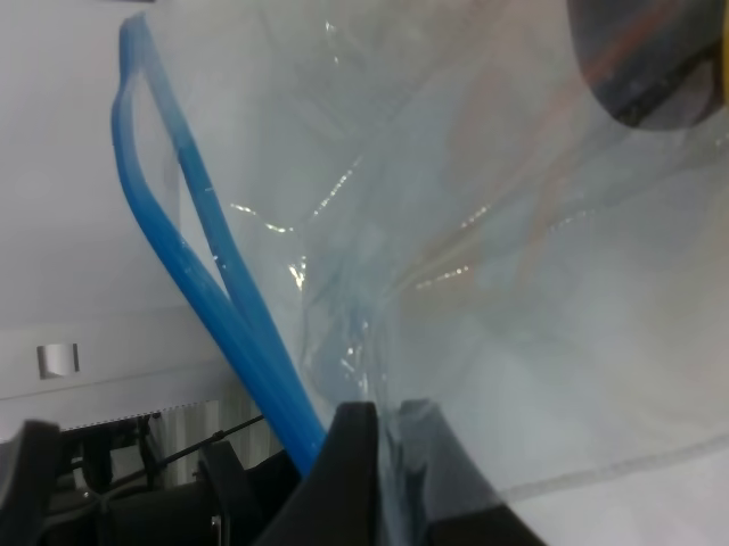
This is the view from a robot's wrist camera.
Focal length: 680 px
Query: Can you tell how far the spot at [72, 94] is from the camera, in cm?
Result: about 83.6 centimetres
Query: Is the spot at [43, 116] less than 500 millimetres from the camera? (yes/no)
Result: no
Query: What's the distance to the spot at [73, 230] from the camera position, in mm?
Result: about 938 millimetres
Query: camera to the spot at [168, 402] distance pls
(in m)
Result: about 1.828 metres
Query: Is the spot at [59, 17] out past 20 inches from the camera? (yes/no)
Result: yes
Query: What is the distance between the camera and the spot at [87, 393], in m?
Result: about 1.706 metres
